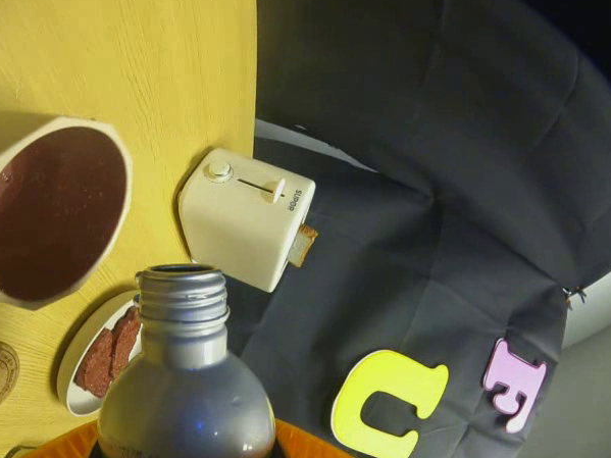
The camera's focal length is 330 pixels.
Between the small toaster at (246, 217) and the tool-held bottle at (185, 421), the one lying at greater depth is the small toaster.
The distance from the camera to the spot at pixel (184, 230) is 444mm.
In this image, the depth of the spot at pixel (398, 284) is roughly 876mm.
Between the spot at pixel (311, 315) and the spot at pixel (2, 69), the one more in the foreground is the spot at pixel (2, 69).
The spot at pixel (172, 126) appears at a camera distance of 334mm.
